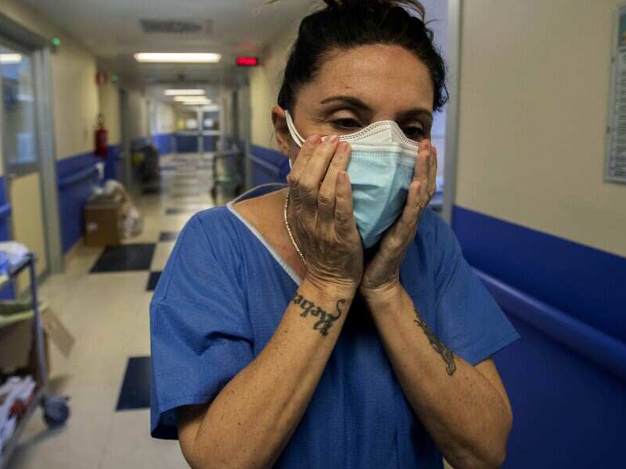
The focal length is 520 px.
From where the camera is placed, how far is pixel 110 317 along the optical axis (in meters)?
3.63

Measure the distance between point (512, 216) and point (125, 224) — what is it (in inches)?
203

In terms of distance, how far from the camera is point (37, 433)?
2324 mm

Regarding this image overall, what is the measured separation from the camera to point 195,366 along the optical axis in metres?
0.70

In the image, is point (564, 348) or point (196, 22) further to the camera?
point (196, 22)

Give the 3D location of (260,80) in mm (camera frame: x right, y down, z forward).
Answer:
(-701, -2045, 6815)

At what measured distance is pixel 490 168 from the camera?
1.89 metres

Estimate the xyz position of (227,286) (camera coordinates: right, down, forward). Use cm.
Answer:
(-13, 8, 76)

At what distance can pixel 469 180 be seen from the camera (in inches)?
80.7

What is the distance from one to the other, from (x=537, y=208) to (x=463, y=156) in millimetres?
494

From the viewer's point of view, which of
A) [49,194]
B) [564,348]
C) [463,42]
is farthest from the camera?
[49,194]

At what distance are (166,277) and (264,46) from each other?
609cm

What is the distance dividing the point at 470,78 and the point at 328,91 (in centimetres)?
137

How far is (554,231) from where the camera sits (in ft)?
5.15

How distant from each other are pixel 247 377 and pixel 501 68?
151cm

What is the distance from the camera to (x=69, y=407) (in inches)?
97.1

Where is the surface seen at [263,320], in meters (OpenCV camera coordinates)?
(-0.08, 0.13, 0.77)

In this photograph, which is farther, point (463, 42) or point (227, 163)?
point (227, 163)

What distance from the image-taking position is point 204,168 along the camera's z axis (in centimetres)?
1534

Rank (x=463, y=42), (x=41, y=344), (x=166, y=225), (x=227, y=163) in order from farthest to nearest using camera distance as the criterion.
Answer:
(x=227, y=163), (x=166, y=225), (x=41, y=344), (x=463, y=42)

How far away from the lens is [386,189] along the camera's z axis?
0.70m

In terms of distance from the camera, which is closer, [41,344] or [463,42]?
[463,42]

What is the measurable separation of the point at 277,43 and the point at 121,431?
172 inches
